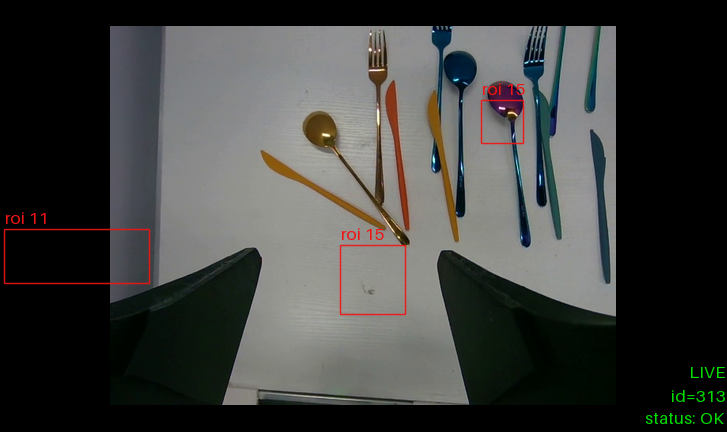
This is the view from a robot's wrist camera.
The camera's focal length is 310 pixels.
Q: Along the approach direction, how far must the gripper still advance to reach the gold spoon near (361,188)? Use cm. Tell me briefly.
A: 19.7 centimeters from the fingertips.
